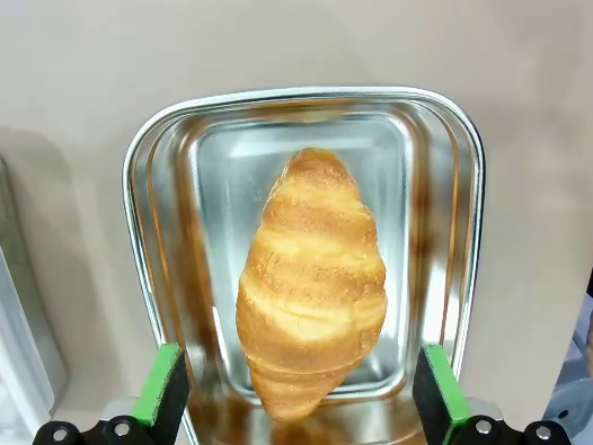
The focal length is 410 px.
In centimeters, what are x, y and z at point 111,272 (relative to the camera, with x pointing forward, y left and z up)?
(20.7, 10.1, -2.6)

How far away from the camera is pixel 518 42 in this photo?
16.8 cm

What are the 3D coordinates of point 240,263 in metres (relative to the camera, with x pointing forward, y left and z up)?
(0.203, 0.028, -0.020)

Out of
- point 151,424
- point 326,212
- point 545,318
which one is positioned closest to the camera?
point 151,424

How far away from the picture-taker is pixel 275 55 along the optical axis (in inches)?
6.79

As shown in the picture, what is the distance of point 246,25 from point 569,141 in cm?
17.5

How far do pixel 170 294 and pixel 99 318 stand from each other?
8.6 centimetres

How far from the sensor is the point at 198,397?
0.600 feet

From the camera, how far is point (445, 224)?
0.548 feet

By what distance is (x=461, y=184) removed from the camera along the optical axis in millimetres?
148

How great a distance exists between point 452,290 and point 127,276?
16.4 cm

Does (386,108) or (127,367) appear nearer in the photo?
(386,108)

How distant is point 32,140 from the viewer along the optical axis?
0.598 ft

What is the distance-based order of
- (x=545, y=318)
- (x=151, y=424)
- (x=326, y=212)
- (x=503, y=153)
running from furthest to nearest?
(x=545, y=318)
(x=503, y=153)
(x=326, y=212)
(x=151, y=424)

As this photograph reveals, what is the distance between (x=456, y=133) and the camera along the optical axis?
0.138 meters

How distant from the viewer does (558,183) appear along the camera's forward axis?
19.1cm

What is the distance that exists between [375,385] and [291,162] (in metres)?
0.141

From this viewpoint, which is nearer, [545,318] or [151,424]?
[151,424]

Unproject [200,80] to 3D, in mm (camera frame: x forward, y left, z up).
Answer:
(176, 44, 65)

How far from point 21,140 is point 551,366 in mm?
360

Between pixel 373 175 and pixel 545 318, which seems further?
pixel 545 318

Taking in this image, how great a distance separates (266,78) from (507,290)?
174mm

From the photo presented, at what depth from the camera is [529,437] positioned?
0.254 ft
